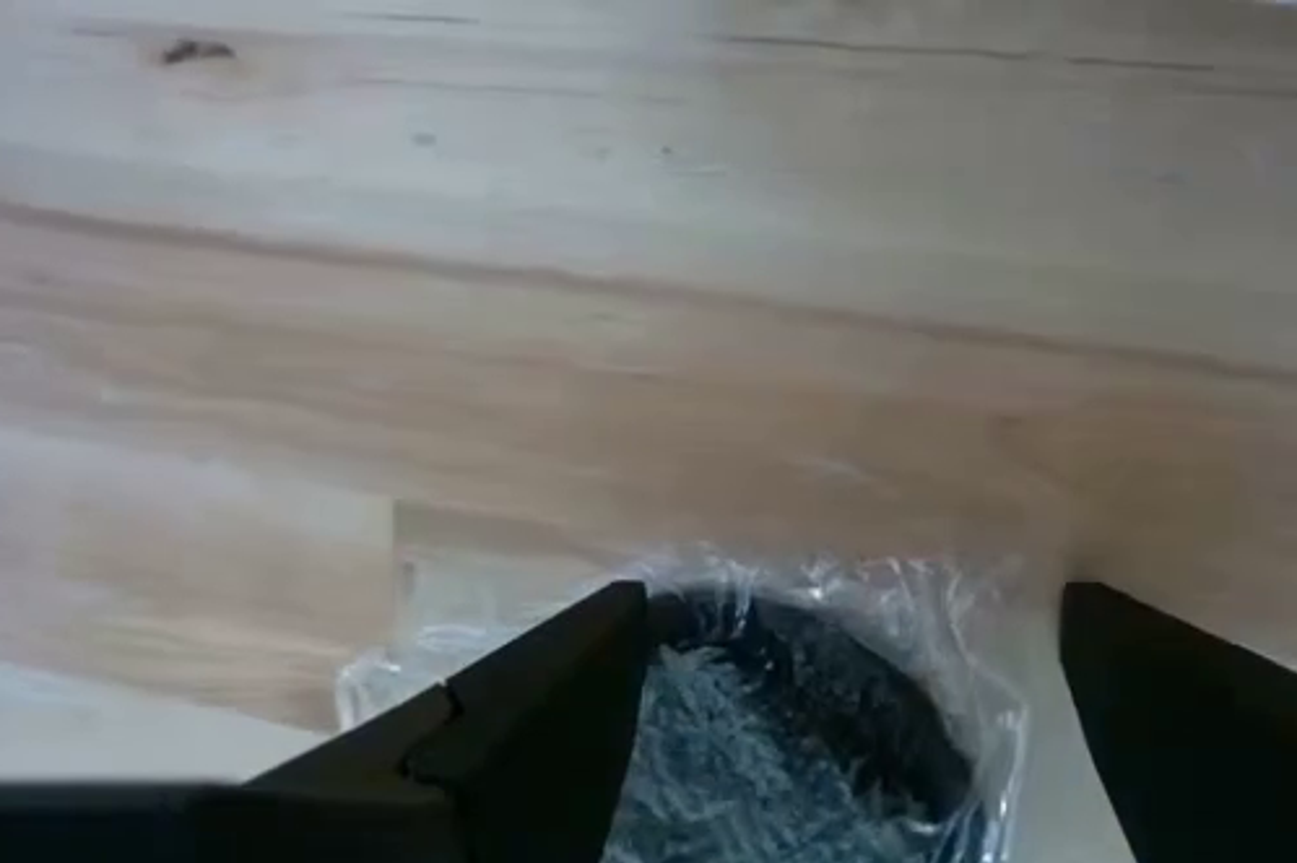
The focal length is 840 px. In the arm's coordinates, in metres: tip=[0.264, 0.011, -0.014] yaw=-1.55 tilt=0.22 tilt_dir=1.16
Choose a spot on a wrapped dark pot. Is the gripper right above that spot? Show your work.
Wrapped dark pot: at (778, 742)
Spot straight below the gripper: (856, 615)
Gap right in the image ~ -0.009 m
Gap up in the image ~ -0.017 m
Image right, in the arm's axes = (cos(yaw), sin(yaw)) = (cos(-1.55), sin(-1.55)) = (0.021, -1.000)
Image up, in the arm's axes = (-sin(yaw), cos(yaw)) = (1.000, 0.021)
Move = gap right * image right + gap up * image up = -0.009 * (0.021, -1.000) + (-0.017) * (1.000, 0.021) = (-0.017, 0.009) m
Target = tip + move = (0.264, 0.011) + (-0.017, 0.009) = (0.247, 0.020) m
Distance to move = sqrt((-0.017)**2 + 0.009**2) = 0.019 m
Lined up (within 0.02 m)? 0.019 < 0.02, so yes
